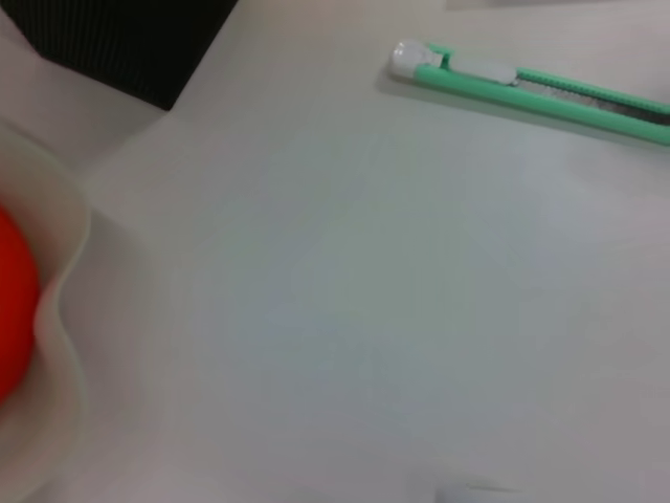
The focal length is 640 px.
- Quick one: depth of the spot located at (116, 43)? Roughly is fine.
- about 0.24 m
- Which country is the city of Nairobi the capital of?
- Nairobi is the capital of Kenya.
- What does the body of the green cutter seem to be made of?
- The body of the green cutter seems to be made of plastic.
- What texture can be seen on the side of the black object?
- The side of the black object has fine parallel ridges.
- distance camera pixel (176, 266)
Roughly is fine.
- about 0.26 m
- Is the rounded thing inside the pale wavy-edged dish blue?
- No, the rounded thing in the dish is bright red-orange.
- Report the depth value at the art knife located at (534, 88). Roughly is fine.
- about 0.27 m
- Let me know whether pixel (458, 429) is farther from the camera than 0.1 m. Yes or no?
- yes
